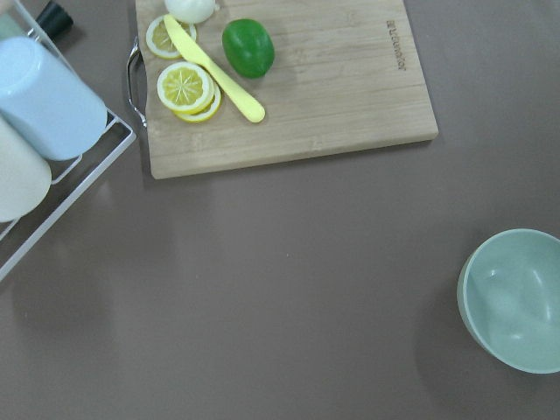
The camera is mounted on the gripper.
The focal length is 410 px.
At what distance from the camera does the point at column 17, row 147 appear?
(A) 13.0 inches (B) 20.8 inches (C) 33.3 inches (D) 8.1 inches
(A) 13.0 inches
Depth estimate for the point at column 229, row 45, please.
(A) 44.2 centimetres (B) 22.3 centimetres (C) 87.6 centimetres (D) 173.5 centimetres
(A) 44.2 centimetres
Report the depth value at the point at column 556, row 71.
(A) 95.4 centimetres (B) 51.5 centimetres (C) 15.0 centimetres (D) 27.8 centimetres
(B) 51.5 centimetres
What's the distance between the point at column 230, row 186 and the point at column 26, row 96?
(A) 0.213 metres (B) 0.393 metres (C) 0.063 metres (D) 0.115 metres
(A) 0.213 metres
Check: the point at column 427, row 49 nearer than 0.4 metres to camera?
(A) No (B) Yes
(A) No
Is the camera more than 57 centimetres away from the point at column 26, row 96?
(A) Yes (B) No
(B) No
